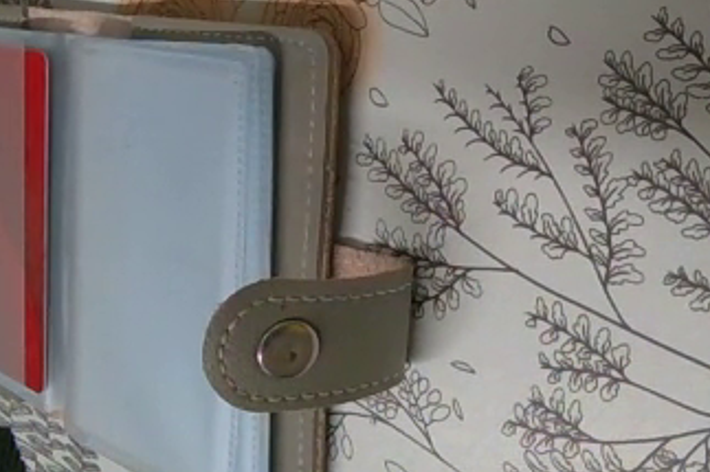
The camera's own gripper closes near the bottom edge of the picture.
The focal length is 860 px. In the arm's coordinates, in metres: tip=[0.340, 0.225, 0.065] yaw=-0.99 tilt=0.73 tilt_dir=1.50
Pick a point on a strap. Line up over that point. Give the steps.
Strap: pixel (293, 343)
Going straight down, the gripper lands at: (616, 352)
Error right in the picture ≈ -0.042 m
Error up in the picture ≈ 0.002 m
Picture right, in the arm's axes = (cos(yaw), sin(yaw)) = (cos(-0.99), sin(-0.99)) = (0.549, -0.836)
Picture up, in the arm's axes = (-sin(yaw), cos(yaw)) = (0.836, 0.549)
Move = error right * picture right + error up * picture up = -0.042 * (0.549, -0.836) + 0.002 * (0.836, 0.549) = (-0.021, 0.036) m
Target = tip + move = (0.340, 0.225) + (-0.021, 0.036) = (0.319, 0.261) m
Length of the move = sqrt((-0.021)^2 + 0.036^2) = 0.042 m
Lined up before the move (within 0.02 m)? 0.042 >= 0.02, so no
